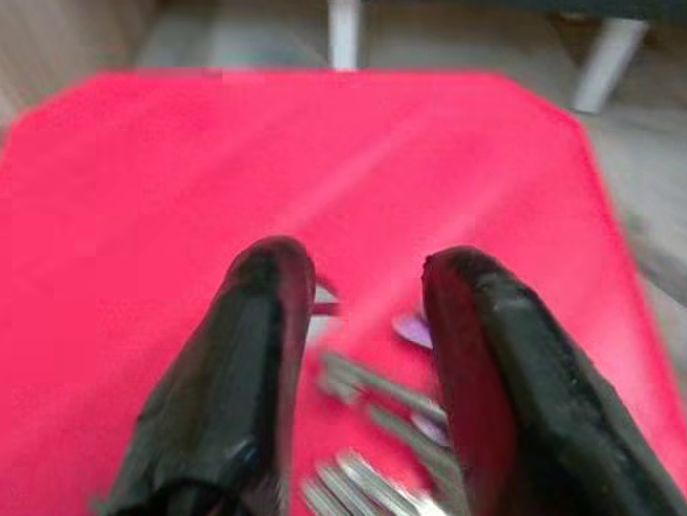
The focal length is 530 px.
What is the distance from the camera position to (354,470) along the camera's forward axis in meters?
0.148

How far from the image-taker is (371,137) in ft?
0.737

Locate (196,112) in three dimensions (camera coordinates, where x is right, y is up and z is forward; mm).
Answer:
(-64, 63, 233)

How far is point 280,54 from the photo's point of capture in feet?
3.098

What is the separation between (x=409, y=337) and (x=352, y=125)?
10.1cm

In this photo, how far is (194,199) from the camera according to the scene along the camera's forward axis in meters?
0.206

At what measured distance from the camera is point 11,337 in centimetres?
17.3

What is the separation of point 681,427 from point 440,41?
0.921 metres

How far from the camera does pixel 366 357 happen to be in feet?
0.554

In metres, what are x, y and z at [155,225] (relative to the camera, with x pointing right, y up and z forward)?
(-0.070, 0.012, 0.198)

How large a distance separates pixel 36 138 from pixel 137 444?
0.211m

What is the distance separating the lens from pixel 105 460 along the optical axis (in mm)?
151

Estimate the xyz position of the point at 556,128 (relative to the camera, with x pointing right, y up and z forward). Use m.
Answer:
(0.093, 0.056, 0.232)

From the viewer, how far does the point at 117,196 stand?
20.7 cm

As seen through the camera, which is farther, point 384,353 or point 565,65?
point 565,65

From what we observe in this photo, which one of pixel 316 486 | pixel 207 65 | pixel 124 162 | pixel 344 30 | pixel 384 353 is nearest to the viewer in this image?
pixel 316 486

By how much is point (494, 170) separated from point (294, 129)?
85 mm

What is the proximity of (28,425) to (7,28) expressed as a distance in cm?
63.1

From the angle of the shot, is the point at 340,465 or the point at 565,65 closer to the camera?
the point at 340,465

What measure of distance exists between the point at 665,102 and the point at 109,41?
36.18 inches

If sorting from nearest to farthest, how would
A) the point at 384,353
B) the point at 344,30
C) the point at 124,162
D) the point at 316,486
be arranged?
1. the point at 316,486
2. the point at 384,353
3. the point at 124,162
4. the point at 344,30

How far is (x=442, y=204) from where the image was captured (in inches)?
8.09
